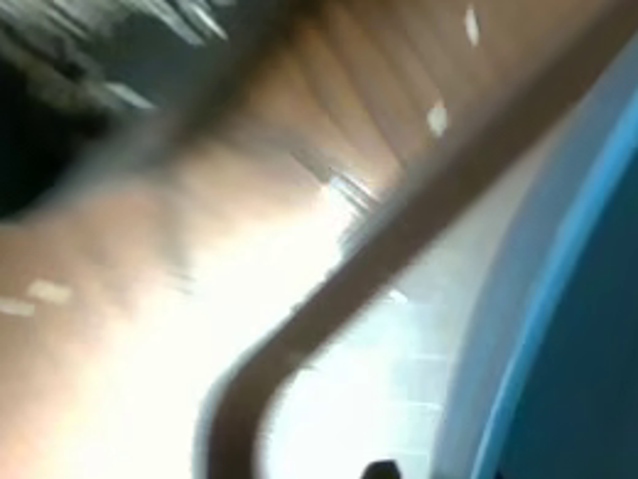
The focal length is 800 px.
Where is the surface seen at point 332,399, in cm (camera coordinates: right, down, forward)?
(0.4, 4.1, 20.7)

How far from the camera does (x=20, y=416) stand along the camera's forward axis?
0.25m

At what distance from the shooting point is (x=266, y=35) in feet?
0.67

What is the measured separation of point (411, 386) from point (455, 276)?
30 millimetres

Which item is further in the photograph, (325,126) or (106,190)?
(106,190)

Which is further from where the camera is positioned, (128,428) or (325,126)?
(128,428)

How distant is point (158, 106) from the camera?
0.709 ft

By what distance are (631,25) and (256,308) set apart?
0.12 m

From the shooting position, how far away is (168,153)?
8.64 inches

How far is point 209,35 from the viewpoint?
20.8 centimetres

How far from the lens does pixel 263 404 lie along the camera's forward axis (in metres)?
0.21

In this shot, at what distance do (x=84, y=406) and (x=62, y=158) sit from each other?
7.0cm

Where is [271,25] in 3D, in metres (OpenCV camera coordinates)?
(-0.011, -0.053, 0.202)

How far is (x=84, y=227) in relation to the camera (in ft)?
0.76

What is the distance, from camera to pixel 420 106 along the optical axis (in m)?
0.19

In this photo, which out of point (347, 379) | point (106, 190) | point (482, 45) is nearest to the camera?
point (482, 45)

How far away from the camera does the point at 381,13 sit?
19.3 cm

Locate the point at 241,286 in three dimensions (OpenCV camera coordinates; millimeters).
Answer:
(-19, 12, 216)

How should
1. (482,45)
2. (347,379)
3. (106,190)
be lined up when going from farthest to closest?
(106,190)
(347,379)
(482,45)

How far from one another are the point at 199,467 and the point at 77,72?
0.11 m

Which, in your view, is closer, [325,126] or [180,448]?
[325,126]

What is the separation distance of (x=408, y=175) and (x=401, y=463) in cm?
7.3

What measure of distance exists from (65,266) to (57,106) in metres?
0.04
